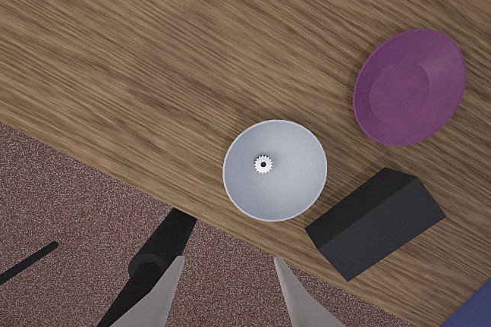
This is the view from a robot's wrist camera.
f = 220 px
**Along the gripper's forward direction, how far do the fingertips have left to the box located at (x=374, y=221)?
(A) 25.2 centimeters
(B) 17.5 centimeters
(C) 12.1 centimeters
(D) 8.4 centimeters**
B

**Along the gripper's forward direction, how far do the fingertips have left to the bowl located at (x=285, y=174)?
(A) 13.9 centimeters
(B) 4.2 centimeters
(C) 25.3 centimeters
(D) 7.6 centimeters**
C

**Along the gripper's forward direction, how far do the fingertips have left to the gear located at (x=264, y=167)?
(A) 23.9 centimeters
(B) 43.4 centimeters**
A

